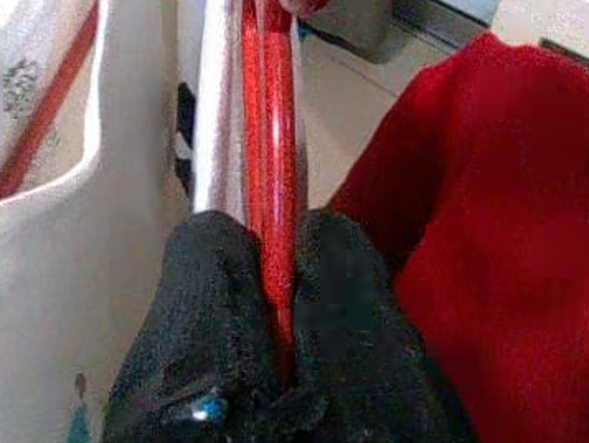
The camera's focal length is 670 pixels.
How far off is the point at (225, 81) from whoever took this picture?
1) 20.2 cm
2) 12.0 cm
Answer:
2
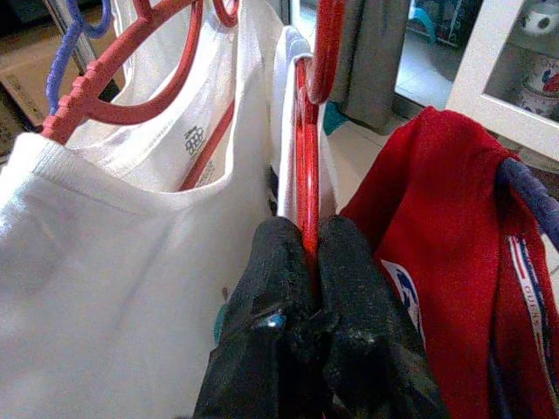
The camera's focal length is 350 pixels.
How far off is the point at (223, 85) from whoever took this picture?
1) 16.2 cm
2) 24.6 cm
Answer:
2
